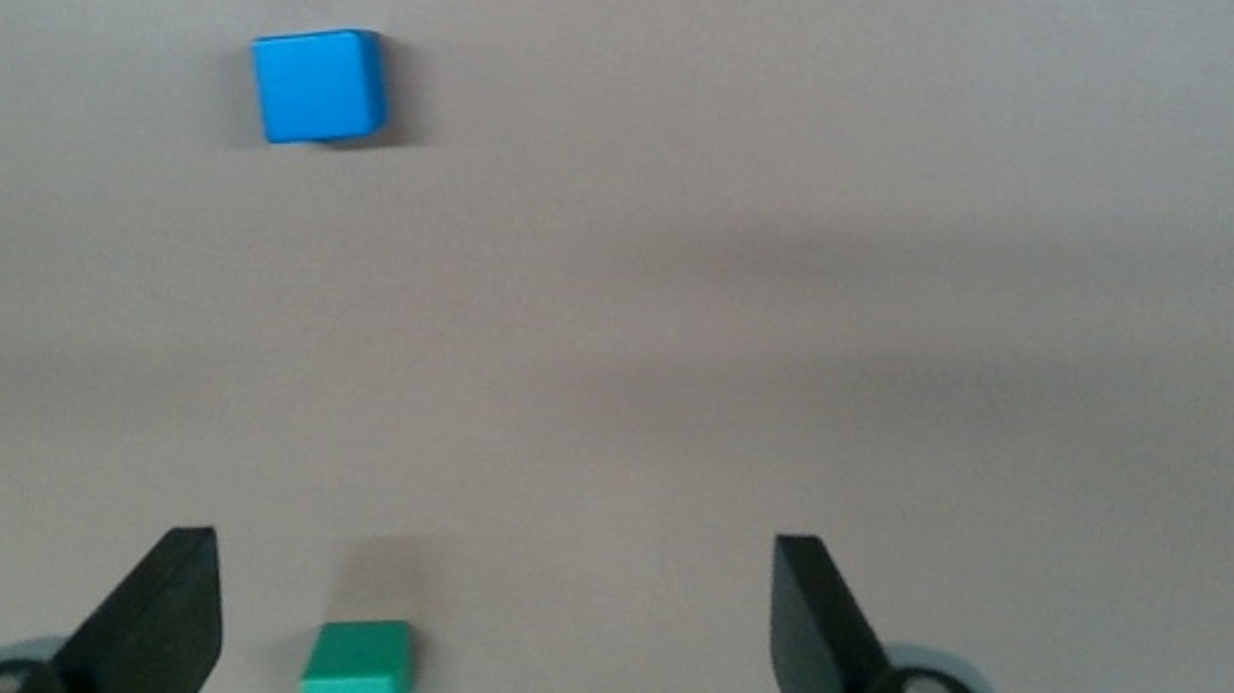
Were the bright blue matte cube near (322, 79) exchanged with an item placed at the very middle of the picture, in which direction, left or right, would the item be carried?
Left.
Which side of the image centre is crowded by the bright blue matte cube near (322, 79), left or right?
Left.
